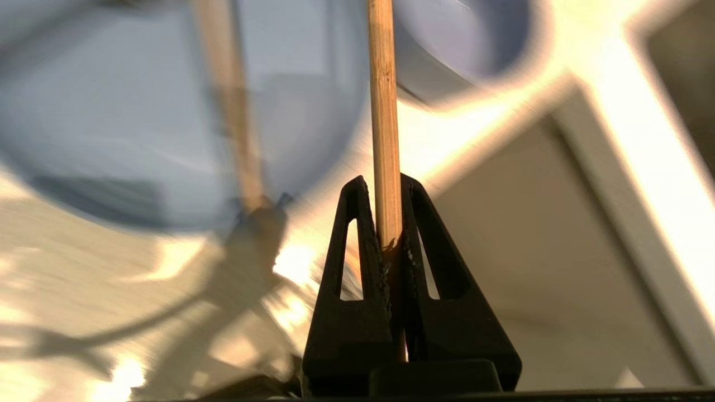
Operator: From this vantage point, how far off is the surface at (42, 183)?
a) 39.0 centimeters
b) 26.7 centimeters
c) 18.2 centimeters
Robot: c) 18.2 centimeters
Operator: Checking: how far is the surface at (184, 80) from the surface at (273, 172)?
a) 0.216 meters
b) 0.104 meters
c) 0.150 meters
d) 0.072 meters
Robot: d) 0.072 meters
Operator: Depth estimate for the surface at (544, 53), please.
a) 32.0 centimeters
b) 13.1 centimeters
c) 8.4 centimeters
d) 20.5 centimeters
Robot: a) 32.0 centimeters
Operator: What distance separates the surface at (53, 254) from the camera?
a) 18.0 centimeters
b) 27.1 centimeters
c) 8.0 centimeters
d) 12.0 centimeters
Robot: a) 18.0 centimeters
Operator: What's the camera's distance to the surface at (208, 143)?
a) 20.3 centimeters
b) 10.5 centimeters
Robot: a) 20.3 centimeters
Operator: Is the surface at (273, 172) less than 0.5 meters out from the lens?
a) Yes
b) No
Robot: a) Yes
